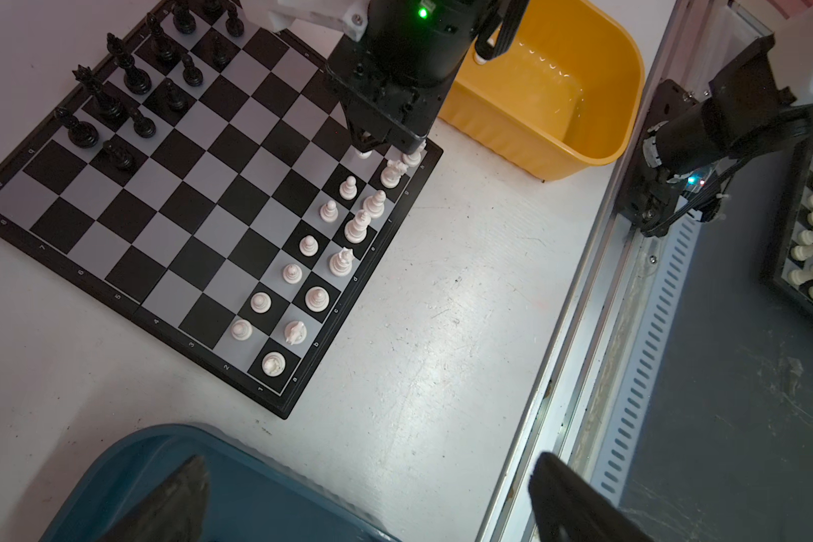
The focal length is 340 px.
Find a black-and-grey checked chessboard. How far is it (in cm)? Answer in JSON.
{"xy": [172, 236], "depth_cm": 27.7}
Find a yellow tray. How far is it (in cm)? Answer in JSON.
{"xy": [547, 105], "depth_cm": 39.5}
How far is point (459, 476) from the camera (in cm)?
31.6
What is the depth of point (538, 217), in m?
0.375
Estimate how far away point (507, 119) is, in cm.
31.3
